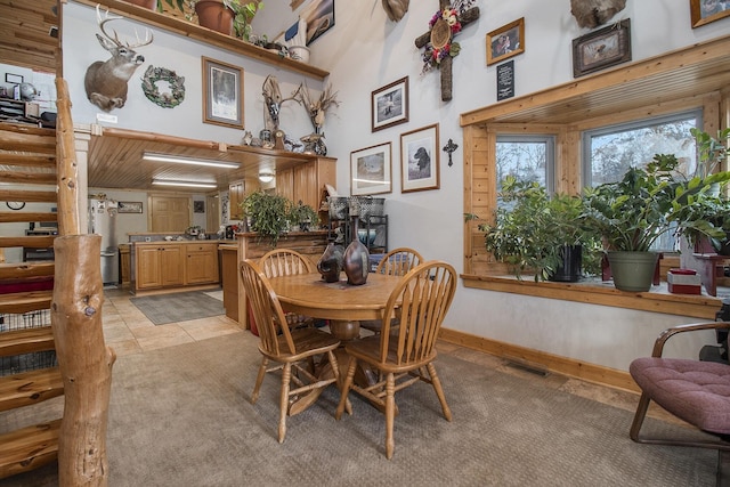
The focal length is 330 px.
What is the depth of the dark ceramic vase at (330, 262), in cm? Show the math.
Edge pixels: (334, 244), (325, 282)
Real span ≈ 26.1 cm
Span in the image = √((334 − 325)² + (282 − 244)²) = 39 px
Distance from the camera = focal length × real span / span in the image = 330 × 26.1 / 39 = 220.8 cm
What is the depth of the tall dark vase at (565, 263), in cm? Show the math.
Edge pixels: (566, 245), (566, 282)
Real span ≈ 28.5 cm
Span in the image = 282 − 245 = 37 px
Distance from the camera = focal length × real span / span in the image = 330 × 28.5 / 37 = 254.2 cm
